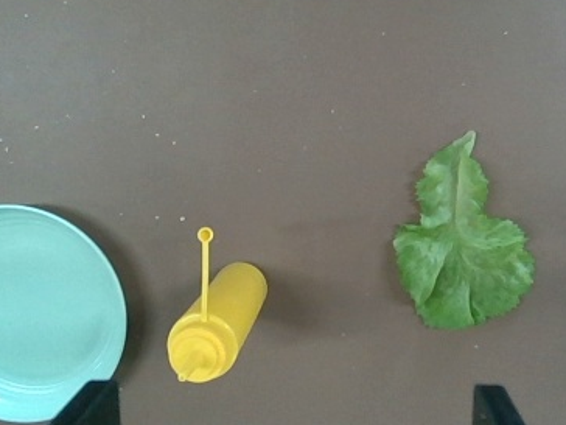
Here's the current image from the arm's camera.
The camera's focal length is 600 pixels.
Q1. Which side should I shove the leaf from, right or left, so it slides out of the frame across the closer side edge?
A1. left

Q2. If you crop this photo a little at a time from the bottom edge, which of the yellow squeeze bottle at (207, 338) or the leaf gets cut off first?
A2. the yellow squeeze bottle

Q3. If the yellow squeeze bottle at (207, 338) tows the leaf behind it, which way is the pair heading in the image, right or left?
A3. left

